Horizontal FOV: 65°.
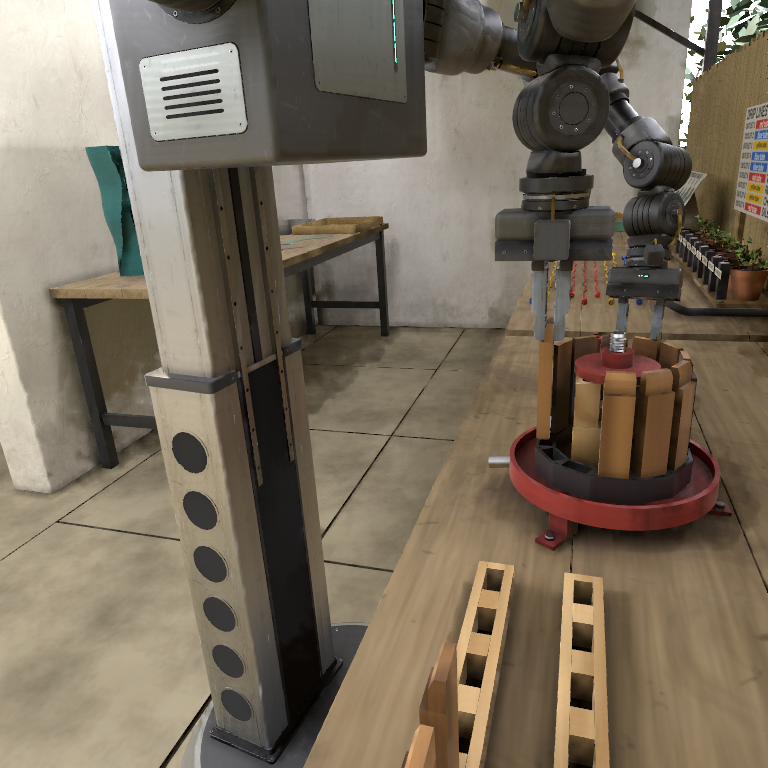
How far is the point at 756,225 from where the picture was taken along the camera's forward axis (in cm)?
206.2

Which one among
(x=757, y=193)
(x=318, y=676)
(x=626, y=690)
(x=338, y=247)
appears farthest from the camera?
(x=338, y=247)

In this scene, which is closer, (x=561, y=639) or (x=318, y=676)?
(x=561, y=639)

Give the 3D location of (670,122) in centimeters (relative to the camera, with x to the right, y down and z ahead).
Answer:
(170.2, -155.3, 360.3)

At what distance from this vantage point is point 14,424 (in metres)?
2.329

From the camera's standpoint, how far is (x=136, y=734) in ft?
4.402

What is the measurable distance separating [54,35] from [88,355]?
3.998 feet

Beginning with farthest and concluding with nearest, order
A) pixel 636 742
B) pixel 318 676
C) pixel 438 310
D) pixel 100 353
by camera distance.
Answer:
pixel 438 310, pixel 100 353, pixel 318 676, pixel 636 742

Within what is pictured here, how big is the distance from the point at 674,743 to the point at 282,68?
0.599m

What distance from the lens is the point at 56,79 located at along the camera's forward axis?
232.3 cm

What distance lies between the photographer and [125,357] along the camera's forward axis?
2.752 m

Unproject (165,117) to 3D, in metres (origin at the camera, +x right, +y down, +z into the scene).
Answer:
(-0.207, -0.252, 0.575)

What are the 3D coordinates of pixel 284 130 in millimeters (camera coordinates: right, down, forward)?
(-89, -226, 540)

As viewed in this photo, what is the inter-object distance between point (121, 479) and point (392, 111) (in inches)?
86.56

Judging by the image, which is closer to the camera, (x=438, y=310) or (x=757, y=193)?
(x=757, y=193)

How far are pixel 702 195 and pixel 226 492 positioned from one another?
306.0cm

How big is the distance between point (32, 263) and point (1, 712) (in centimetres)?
153.8

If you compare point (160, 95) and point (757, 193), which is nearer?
point (160, 95)

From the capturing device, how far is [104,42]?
2.245ft

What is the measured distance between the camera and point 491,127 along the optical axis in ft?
12.808

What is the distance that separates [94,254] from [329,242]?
1169 millimetres

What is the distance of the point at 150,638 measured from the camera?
5.315 ft

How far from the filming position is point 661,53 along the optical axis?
11.486 ft
